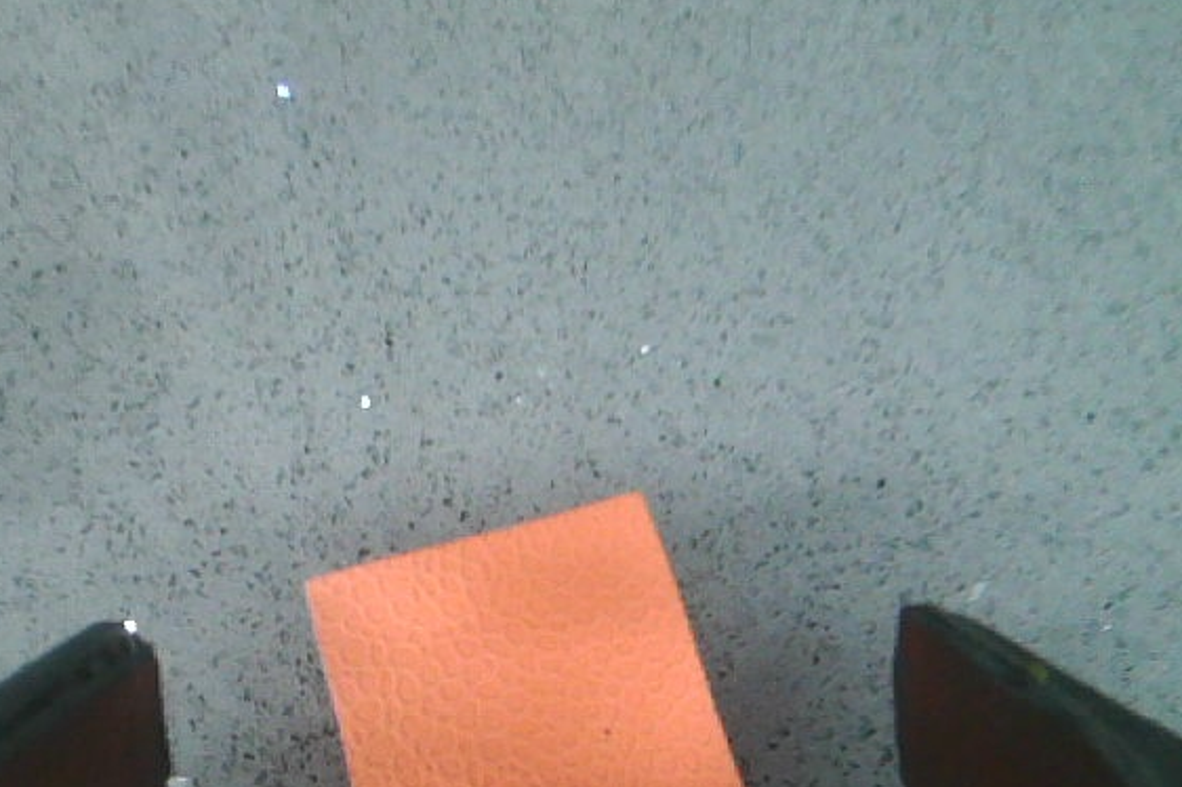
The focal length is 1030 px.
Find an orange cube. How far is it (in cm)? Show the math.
Pixel: (539, 758)
Opposite edges: (351, 773), (698, 659)
Span in the image = √((698 − 351)² + (773 − 659)²) = 365 px
Real span ≈ 5.7 cm
Depth = focal length × real span ÷ span in the image = 1030 × 5.7 ÷ 365 = 16.1 cm
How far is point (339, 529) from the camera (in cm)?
23.7
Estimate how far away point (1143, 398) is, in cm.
26.0
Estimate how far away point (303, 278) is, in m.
0.266
